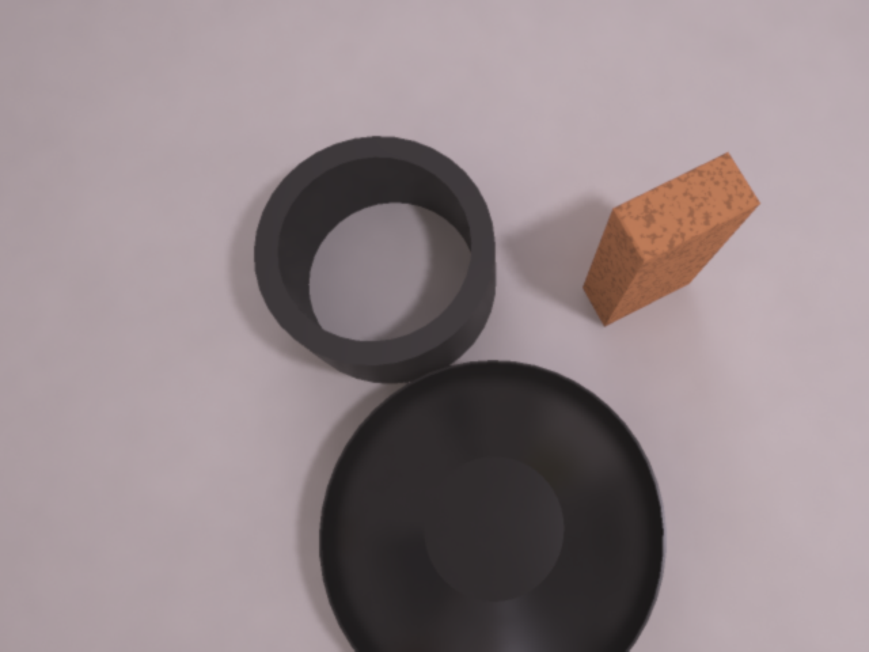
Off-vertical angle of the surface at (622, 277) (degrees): 0
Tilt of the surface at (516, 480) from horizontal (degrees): 0
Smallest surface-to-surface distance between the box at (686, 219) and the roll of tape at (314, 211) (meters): 0.039
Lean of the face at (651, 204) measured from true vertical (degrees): 90
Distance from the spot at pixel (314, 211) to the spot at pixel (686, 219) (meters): 0.160
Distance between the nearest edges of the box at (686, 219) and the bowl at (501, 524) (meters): 0.034
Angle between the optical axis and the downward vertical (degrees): 14
